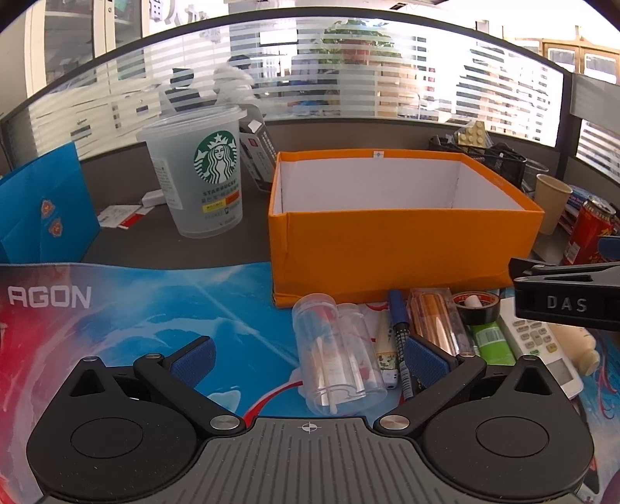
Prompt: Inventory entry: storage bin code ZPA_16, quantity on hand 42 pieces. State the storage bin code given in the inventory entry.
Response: ZPA_16

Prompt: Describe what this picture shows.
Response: A black robot gripper faces a desk with a colorful mat, an open orange box, a large translucent Starbucks cup, clear plastic cylinders and assorted small items.

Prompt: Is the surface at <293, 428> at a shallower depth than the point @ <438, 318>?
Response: Yes

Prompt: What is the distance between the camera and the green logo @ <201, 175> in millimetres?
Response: 343 mm

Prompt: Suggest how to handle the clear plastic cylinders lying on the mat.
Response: Grip gently to avoid crushing them.

